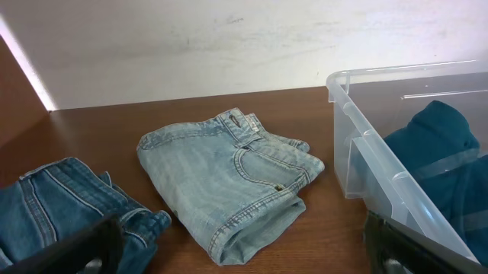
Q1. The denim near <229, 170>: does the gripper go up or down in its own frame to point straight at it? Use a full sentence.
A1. For pointing at the denim near <229, 170>, the required vertical shift in the tool frame is down.

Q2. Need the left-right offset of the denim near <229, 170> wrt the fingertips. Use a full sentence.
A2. I need to move sideways to line up with the denim near <229, 170>, and the move is 20mm left.

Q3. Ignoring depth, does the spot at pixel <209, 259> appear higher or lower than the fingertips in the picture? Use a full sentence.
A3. In the picture, the spot at pixel <209, 259> appears lower than the fingertips.

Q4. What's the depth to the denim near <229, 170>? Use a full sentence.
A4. The distance between the lens and the denim near <229, 170> is 334mm.

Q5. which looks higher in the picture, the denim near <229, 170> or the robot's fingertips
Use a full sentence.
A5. In the picture, the denim near <229, 170> appears higher than the robot's fingertips.

